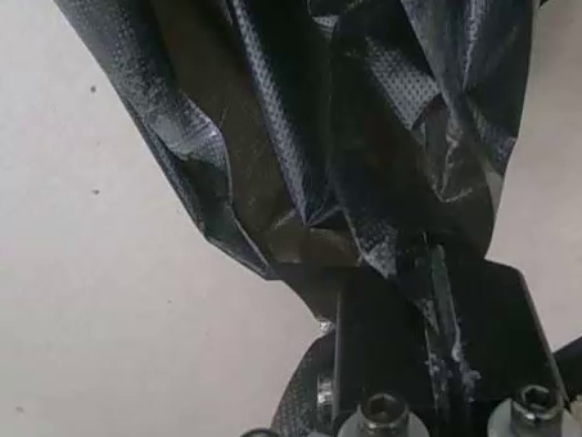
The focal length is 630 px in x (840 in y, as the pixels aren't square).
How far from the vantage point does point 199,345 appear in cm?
56.9

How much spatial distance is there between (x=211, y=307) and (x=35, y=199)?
15.0 cm

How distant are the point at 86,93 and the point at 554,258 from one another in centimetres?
36.7

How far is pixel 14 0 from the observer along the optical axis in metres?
0.397

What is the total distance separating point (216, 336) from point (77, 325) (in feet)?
0.393

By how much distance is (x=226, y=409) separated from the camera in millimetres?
623

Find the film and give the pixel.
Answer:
(324, 40)

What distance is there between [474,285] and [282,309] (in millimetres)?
420

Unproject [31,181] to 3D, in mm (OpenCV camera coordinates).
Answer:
(-187, -20, 475)

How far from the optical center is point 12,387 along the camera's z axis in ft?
2.037

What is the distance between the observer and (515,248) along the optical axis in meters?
0.484

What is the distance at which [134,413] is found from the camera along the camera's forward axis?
63.3cm

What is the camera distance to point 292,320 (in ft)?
1.794

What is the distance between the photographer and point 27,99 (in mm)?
435

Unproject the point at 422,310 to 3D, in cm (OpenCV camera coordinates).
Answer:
(2.8, 1.4, 12.6)
